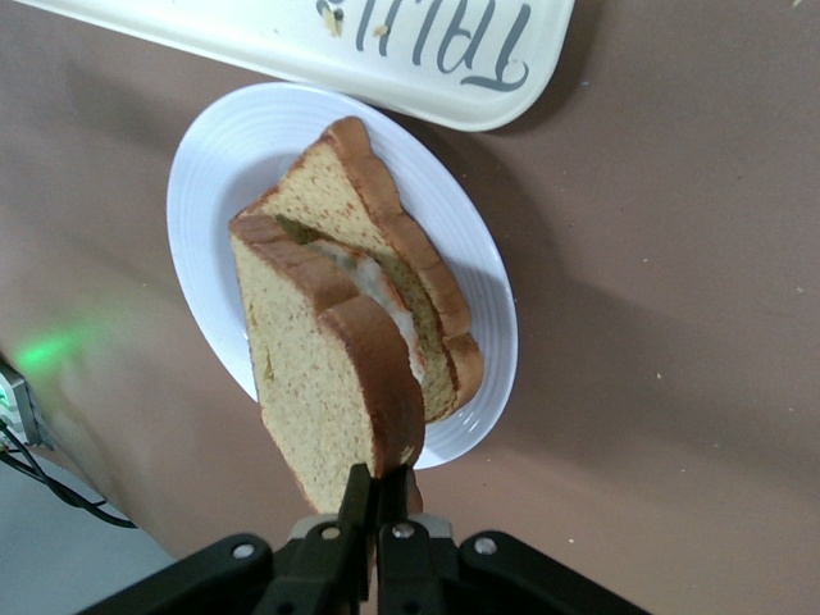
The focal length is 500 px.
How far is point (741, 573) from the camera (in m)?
0.252
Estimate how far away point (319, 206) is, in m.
0.223
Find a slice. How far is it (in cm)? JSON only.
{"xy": [337, 195], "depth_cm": 20.8}
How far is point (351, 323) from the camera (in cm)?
14.5
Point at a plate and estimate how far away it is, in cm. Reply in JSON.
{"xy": [244, 141], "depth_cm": 24.0}
